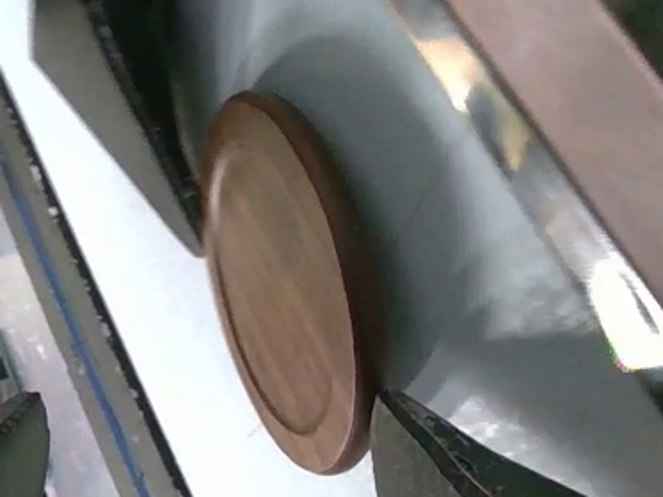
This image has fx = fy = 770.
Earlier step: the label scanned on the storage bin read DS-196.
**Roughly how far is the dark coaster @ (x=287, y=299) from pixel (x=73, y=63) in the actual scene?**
83 millimetres.

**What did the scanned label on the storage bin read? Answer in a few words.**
DS-196

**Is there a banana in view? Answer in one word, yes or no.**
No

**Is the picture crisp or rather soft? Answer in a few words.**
Rather soft and slightly blurry

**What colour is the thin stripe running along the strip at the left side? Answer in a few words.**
Blue

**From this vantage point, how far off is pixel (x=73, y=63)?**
193 millimetres.

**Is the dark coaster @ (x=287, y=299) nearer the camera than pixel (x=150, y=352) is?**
Yes.

